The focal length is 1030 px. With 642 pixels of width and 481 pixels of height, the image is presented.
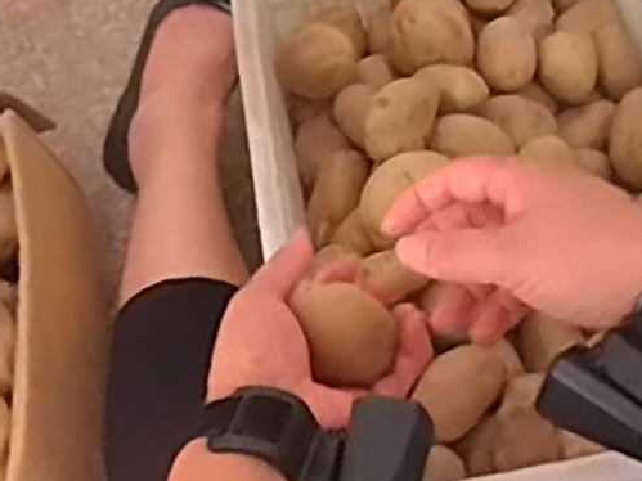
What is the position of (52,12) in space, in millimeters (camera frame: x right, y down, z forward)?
(-277, -235, 1059)

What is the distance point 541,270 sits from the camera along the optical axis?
417mm

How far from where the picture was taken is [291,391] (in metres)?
0.459

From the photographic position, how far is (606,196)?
423 millimetres

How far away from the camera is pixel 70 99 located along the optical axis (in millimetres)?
1007

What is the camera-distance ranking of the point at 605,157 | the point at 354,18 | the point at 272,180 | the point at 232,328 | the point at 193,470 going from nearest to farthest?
the point at 193,470 → the point at 232,328 → the point at 272,180 → the point at 605,157 → the point at 354,18

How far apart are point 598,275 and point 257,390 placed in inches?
5.88

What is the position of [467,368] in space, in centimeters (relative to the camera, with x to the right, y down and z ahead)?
(8.8, 7.6, 61.7)

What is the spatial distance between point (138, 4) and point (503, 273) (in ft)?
2.411

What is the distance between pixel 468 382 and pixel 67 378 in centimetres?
27.5

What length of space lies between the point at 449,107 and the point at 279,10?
23.5 centimetres

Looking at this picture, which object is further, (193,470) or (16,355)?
(16,355)

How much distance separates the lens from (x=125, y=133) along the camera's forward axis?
0.876 meters

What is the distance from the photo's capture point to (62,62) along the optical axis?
1030 millimetres

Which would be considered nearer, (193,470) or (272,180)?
(193,470)

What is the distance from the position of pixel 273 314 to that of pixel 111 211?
1.655 feet

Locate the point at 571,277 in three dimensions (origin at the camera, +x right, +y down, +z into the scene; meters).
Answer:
(0.101, 0.015, 0.411)

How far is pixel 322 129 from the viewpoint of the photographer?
2.532 feet

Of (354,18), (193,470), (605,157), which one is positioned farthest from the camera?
(354,18)

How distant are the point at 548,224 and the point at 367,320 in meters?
0.125

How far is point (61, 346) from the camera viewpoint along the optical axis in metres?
0.711

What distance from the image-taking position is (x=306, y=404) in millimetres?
454

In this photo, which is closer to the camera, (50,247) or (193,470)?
(193,470)
